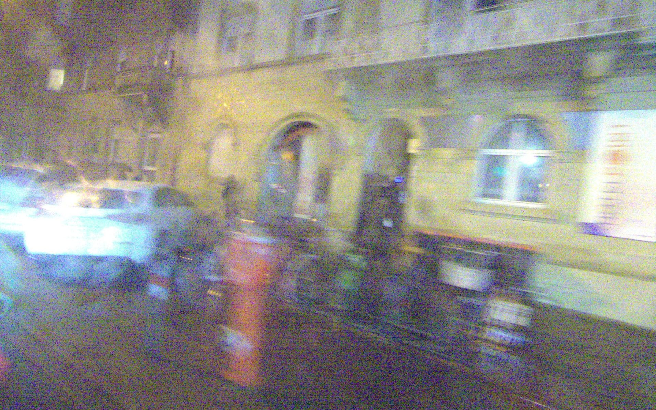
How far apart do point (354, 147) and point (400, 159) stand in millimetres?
2694

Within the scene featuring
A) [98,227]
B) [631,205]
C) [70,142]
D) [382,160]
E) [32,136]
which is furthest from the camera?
[32,136]

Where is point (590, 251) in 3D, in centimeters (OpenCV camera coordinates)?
(482, 66, 623)

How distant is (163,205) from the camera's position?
5.72 m

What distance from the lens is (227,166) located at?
39.2ft

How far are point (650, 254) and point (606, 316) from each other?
125cm

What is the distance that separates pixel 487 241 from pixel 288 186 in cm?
727

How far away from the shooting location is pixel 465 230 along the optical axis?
24.4 ft

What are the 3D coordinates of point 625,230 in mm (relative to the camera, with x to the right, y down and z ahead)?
(5255, 274, 5989)

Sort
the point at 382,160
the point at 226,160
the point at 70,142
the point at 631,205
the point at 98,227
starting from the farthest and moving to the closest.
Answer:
the point at 70,142 > the point at 226,160 > the point at 382,160 > the point at 631,205 > the point at 98,227

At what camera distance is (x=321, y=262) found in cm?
485

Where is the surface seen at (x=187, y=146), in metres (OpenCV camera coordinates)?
(-5.41, -2.50, 12.85)

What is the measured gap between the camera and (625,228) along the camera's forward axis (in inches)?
236

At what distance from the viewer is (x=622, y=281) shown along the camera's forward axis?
5.95 metres

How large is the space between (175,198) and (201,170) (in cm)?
643

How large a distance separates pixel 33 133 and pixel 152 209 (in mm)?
23249

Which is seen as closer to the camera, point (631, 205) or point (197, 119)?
point (631, 205)

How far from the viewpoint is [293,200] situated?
489 inches

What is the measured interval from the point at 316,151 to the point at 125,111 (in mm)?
9581

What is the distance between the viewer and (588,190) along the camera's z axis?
247 inches

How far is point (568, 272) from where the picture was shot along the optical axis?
6382mm

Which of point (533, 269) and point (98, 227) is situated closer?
point (98, 227)

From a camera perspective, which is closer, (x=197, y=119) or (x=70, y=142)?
(x=197, y=119)
